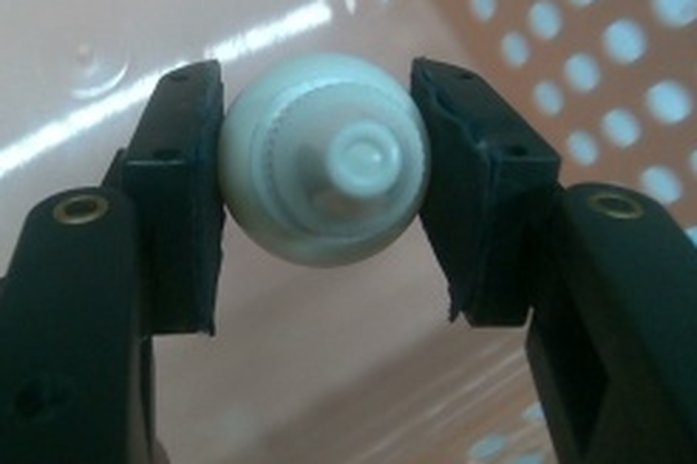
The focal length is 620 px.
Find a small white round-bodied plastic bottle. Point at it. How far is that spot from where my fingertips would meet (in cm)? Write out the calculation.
Where the fingertips would meet: at (311, 126), depth: about 10.8 cm
Small white round-bodied plastic bottle: at (327, 171), depth: about 8.6 cm
Ahead = object depth - fingertip depth = 8.6 - 10.8 = -2.2 cm
Right of the fingertips: about 0.1 cm
Down from the fingertips: about 0.7 cm
Straight-line distance = sqrt(ahead^2 + right^2 + down^2) = sqrt((-2.2)^2 + 0.1^2 + 0.7^2) = 2.3 cm
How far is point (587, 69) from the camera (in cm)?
13.8
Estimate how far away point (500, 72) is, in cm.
16.7
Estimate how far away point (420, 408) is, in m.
0.155
